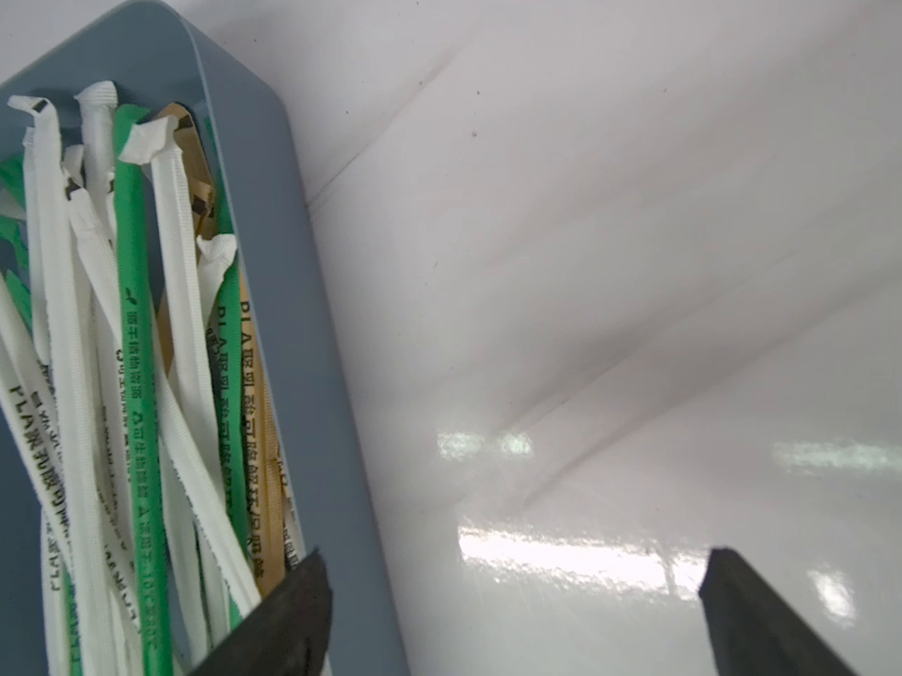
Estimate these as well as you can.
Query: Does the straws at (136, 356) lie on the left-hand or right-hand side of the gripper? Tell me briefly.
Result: To grasp the straws at (136, 356), the jaws have to slide left.
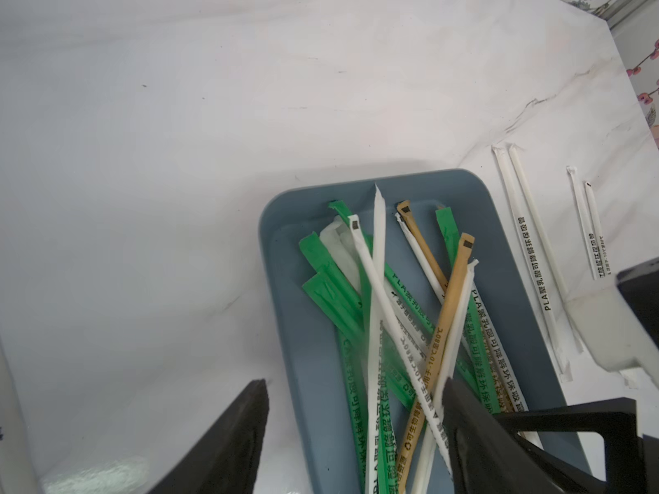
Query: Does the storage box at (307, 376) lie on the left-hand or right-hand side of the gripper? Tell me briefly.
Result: To grasp the storage box at (307, 376), the jaws have to slide left.
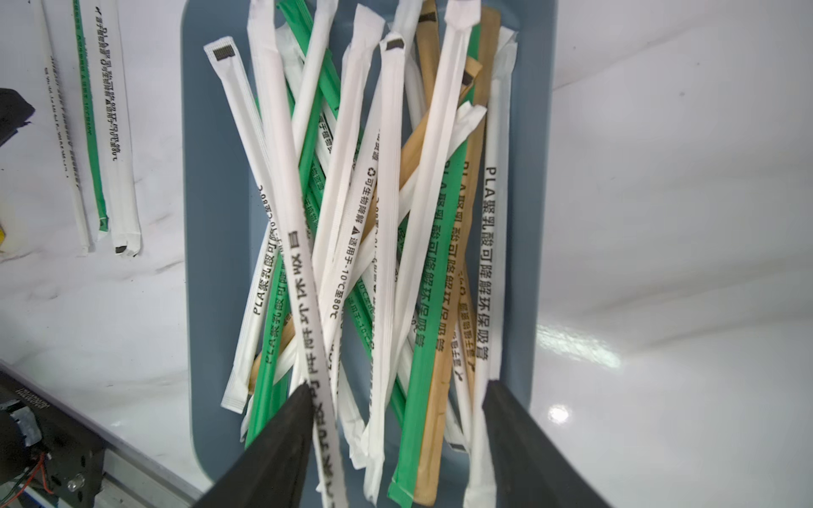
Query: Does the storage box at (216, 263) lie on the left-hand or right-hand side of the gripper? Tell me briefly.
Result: To grasp the storage box at (216, 263), the jaws have to slide left.
